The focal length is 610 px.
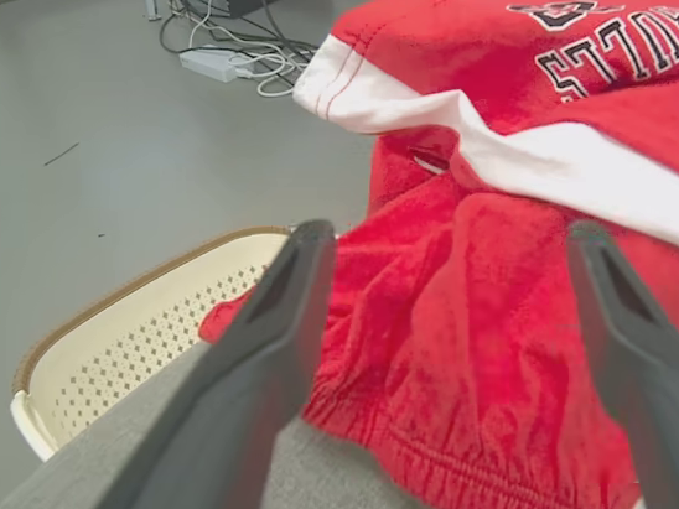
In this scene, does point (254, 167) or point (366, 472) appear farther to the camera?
point (254, 167)

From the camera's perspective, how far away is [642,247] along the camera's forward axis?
0.158 metres

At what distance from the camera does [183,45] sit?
1.696 meters

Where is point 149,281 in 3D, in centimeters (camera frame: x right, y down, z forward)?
(-19.8, 2.7, 70.6)

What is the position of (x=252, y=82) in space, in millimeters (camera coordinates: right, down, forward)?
(-198, -399, 1441)

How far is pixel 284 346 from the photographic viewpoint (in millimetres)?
83

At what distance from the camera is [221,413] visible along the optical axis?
0.075 meters

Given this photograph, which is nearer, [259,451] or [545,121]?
[259,451]

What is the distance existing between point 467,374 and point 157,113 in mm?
1379

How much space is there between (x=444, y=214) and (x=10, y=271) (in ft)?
3.199

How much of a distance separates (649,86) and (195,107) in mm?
1320

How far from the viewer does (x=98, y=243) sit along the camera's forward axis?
1.066 meters

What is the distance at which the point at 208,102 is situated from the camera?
1.407 m

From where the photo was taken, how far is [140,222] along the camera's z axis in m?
1.101

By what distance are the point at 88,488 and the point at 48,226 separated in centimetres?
99.8

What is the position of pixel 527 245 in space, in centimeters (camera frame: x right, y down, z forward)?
(5.4, -0.2, 17.0)

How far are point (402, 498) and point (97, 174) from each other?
46.74 inches

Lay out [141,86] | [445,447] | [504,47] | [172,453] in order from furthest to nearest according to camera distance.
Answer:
[141,86], [504,47], [445,447], [172,453]

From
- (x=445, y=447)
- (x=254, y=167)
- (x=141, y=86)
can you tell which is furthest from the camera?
(x=141, y=86)

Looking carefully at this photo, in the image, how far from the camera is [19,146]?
1411 millimetres

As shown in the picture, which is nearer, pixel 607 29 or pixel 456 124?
pixel 607 29

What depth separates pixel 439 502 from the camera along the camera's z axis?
16.7cm

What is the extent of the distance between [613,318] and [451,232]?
0.109 m
